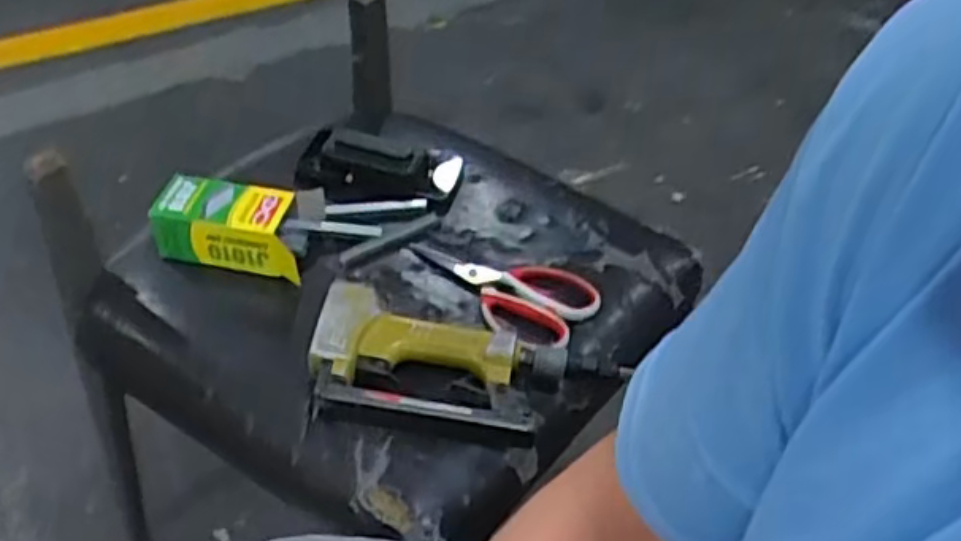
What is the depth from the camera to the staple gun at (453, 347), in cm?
78.2
